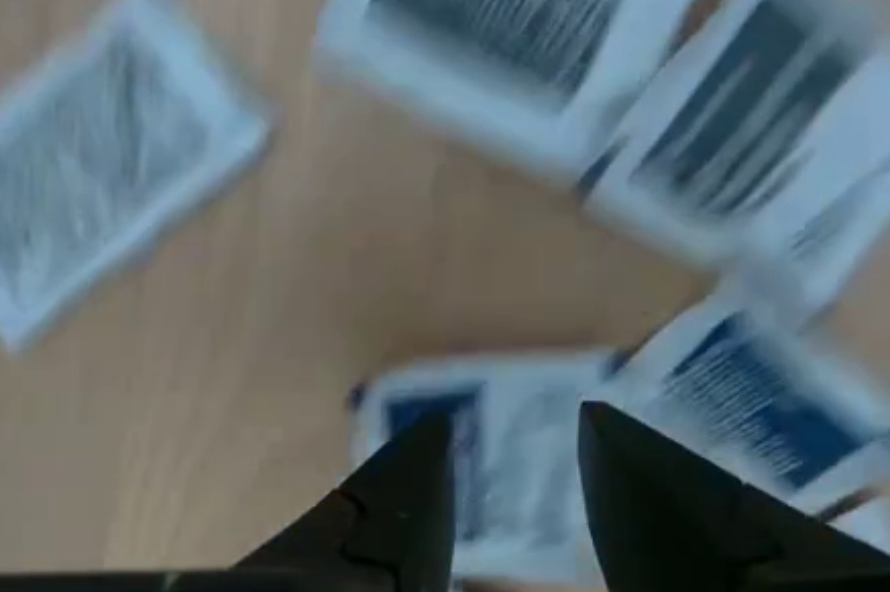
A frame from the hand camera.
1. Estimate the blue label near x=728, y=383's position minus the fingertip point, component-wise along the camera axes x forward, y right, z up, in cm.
(1.7, 4.3, 0.5)
